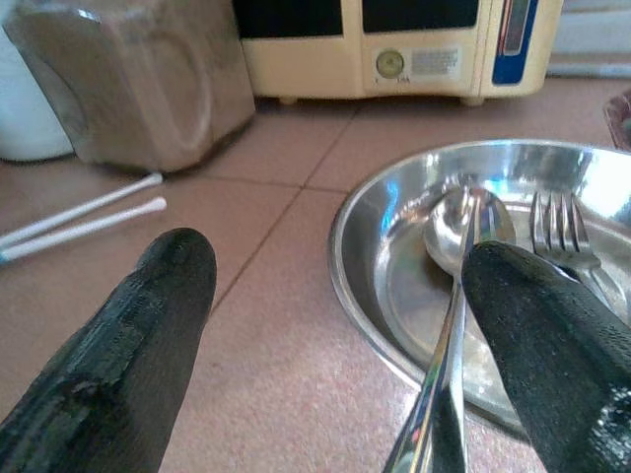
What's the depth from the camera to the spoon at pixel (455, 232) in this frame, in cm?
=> 17.8 centimeters
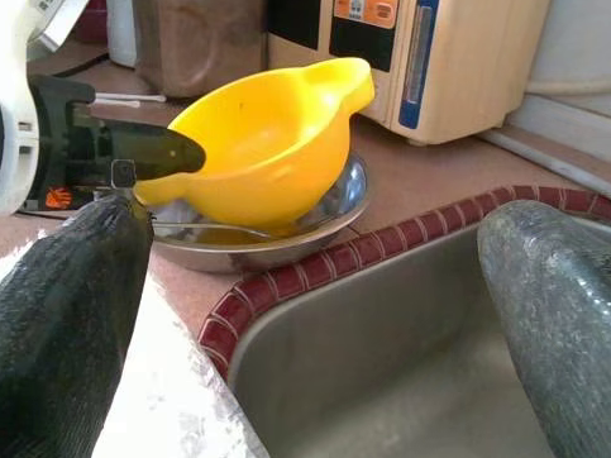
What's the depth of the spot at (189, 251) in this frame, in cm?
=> 25.7 centimeters
